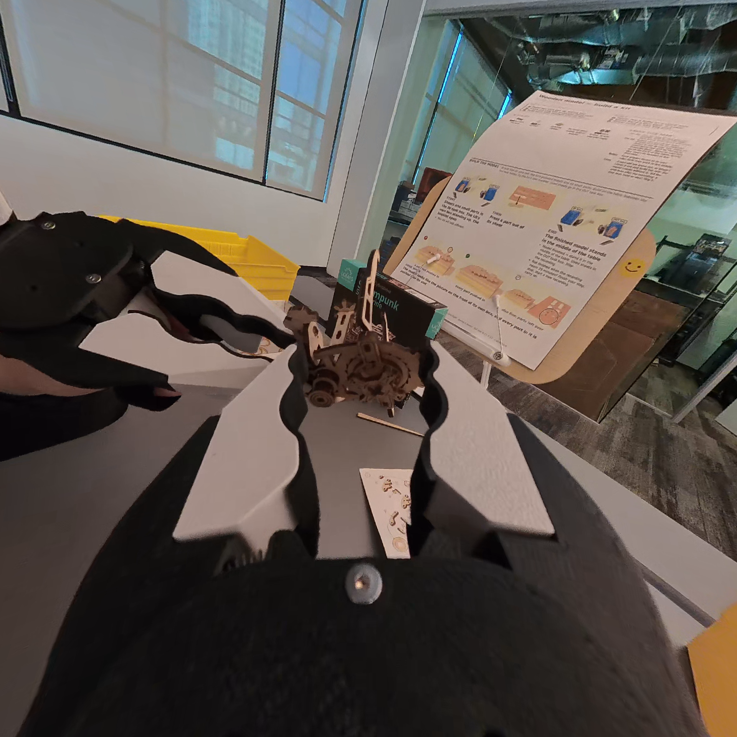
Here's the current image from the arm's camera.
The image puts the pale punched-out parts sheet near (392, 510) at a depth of 0.323 metres.
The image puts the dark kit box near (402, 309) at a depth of 0.442 metres.
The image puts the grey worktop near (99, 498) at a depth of 0.255 metres.
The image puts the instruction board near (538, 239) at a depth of 0.428 metres.
